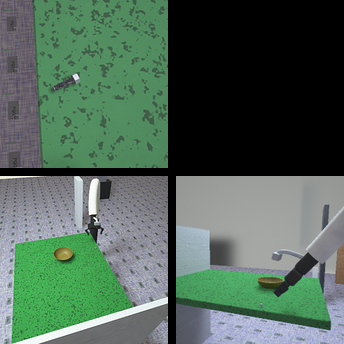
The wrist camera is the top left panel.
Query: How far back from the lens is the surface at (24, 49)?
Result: 34.5 in
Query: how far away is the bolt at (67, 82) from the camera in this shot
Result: 7.2 in
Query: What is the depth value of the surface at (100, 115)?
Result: 7.3 in
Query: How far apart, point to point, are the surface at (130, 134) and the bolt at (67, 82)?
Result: 3.0 in
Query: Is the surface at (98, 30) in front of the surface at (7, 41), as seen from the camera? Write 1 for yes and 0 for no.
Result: 1
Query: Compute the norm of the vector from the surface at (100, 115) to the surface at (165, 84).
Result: 2.9 in
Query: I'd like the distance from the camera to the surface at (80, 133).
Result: 7.0 in
